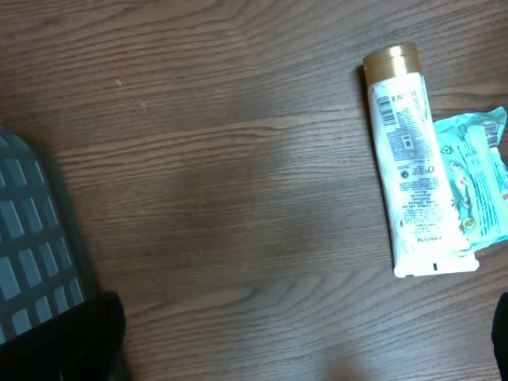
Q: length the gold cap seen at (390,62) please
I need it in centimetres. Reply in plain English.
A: About 4.6 cm, I think.
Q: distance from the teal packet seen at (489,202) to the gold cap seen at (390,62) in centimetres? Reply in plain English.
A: Around 15.5 cm, point to point.
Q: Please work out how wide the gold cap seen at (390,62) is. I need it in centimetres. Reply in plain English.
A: About 2.5 cm across.
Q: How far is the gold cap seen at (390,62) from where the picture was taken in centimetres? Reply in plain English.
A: 29.4 cm.
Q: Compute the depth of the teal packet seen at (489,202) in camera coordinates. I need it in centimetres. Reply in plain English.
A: About 31.8 cm.
